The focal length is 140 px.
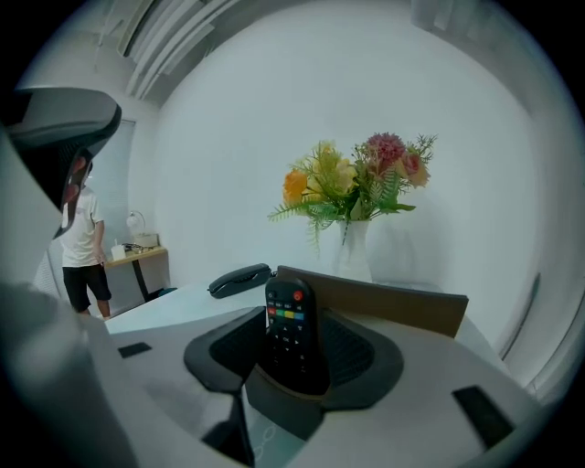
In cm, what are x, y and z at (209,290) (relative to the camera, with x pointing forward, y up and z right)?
(33.0, -14.2, -22.5)

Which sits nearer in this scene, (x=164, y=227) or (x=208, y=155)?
(x=208, y=155)

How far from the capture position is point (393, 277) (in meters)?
0.389

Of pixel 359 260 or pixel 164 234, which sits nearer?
pixel 359 260

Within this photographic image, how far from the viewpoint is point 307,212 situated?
0.202 meters

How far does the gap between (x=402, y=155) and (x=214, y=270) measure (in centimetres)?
90.9

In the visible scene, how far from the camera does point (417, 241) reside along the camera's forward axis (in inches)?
13.61

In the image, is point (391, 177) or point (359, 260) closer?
point (391, 177)

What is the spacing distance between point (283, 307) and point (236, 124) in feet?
2.574

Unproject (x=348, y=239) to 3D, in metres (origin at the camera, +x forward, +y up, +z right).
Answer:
(0.233, -0.004, 0.098)

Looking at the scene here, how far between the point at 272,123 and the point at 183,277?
129.7cm

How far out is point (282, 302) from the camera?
107 millimetres

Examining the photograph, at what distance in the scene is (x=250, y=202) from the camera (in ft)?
1.829

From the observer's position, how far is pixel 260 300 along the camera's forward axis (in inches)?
13.02

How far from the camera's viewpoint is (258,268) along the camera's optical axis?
1.326 ft

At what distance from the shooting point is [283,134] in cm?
45.2

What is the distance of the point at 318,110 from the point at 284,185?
0.447m
